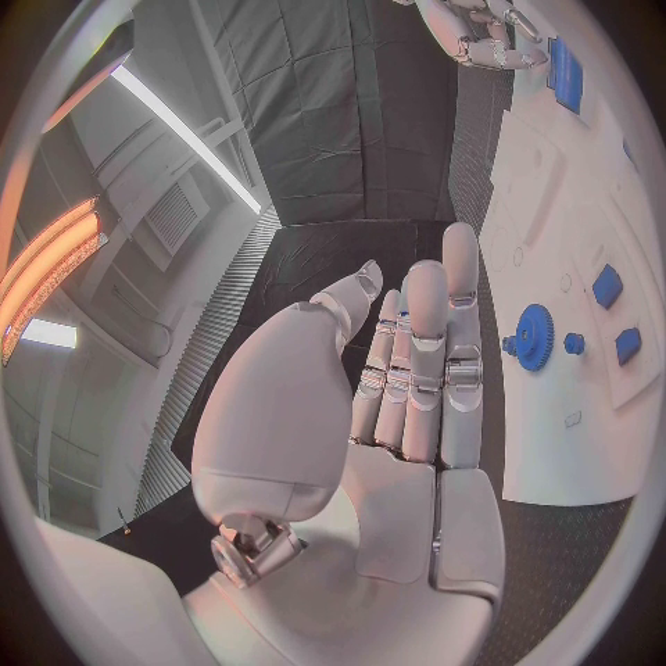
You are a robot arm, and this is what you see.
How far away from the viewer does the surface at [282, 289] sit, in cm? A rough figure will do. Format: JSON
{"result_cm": 110}
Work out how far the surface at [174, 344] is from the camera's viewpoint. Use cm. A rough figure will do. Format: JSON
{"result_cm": 127}
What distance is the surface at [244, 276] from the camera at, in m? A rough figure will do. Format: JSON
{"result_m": 1.31}
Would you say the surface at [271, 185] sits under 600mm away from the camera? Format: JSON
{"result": false}
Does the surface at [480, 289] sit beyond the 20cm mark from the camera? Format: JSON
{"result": true}
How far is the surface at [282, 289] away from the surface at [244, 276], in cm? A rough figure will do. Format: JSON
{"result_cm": 45}
